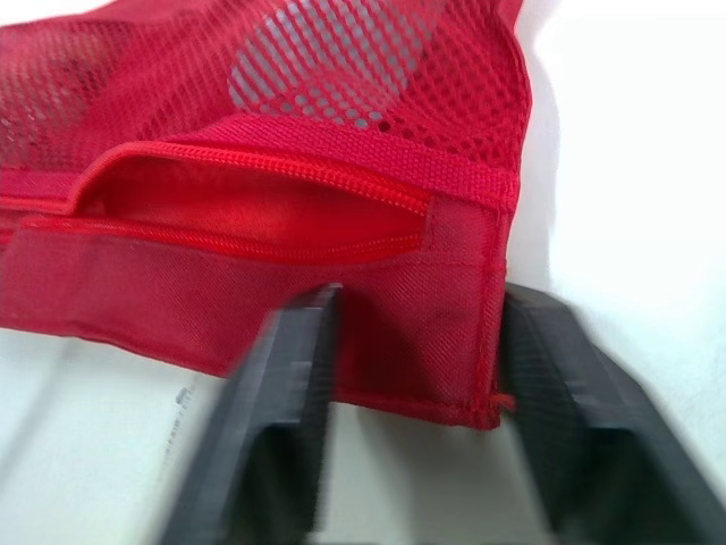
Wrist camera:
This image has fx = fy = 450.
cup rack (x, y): Not in this picture.
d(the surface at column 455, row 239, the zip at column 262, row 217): 4.8 centimeters.
